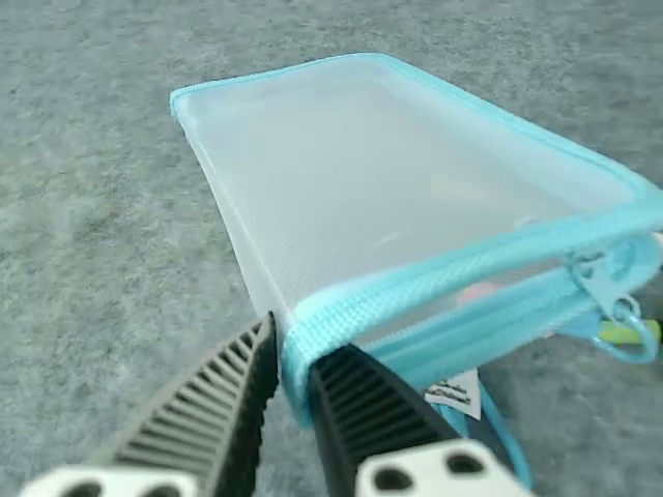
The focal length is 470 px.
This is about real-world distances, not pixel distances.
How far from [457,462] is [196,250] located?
0.178 metres

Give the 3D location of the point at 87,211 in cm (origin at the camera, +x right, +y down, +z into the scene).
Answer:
(-12.5, -1.9, 24.1)

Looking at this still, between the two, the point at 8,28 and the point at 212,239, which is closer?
the point at 212,239

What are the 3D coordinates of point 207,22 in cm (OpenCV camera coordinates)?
(-8.1, -15.2, 31.3)

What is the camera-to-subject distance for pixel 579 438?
181 millimetres

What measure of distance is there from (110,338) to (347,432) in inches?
6.20

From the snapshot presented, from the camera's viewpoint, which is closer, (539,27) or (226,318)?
(226,318)

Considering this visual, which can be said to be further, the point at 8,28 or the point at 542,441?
the point at 8,28

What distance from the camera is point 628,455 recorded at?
0.583ft

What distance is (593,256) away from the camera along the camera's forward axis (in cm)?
13.0

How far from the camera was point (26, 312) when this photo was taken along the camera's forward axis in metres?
0.215

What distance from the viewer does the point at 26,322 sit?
0.212 meters

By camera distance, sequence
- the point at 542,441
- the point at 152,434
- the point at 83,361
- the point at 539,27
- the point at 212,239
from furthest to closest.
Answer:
1. the point at 539,27
2. the point at 212,239
3. the point at 83,361
4. the point at 542,441
5. the point at 152,434

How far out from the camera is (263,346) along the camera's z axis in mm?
113

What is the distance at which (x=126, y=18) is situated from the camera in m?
0.318

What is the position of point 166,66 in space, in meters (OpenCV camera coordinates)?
(-0.102, -0.114, 0.293)

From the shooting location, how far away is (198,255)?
22.6 centimetres

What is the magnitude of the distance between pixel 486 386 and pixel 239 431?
0.443ft

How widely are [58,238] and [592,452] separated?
0.256 metres

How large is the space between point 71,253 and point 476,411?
19.9 cm

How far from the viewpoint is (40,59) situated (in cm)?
30.2

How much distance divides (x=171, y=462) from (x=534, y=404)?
157 mm

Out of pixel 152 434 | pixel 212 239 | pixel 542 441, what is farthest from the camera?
pixel 212 239
